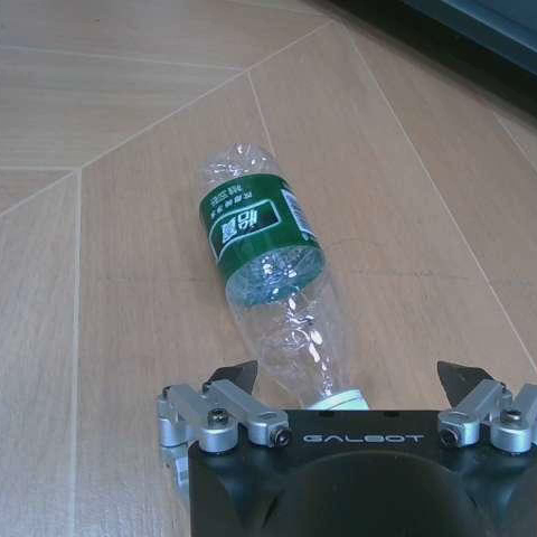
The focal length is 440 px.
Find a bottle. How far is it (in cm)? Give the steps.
Location: (281, 295)
Edge pixels: (227, 301), (327, 267)
Size in the image = √((327 - 227)² + (301 - 267)²) = 106 px
True size ≈ 5.9 cm
Depth = focal length · true size / size in the image = 440 · 5.9 / 106 = 24.5 cm
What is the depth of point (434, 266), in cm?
33.9
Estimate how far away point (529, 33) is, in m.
0.46
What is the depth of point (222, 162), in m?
0.26
